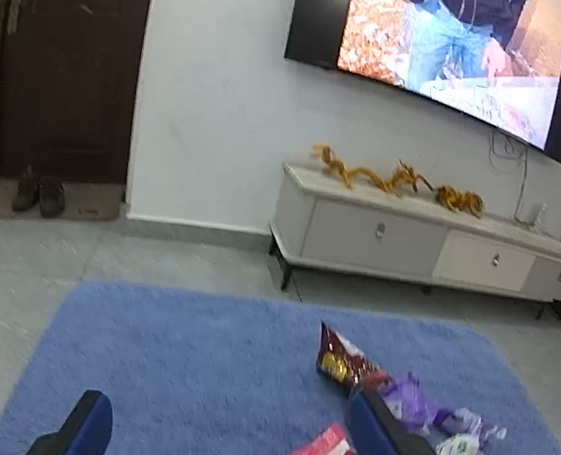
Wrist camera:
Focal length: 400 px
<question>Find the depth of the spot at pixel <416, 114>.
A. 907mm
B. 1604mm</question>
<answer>B</answer>
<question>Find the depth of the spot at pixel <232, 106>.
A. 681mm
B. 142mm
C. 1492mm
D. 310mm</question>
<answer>C</answer>
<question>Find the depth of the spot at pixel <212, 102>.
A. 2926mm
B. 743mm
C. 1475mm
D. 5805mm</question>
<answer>C</answer>
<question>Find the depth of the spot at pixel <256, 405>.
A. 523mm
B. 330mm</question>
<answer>B</answer>
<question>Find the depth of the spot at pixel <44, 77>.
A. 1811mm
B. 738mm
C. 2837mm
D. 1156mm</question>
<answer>A</answer>
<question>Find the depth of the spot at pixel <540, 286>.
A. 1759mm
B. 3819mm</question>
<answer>A</answer>
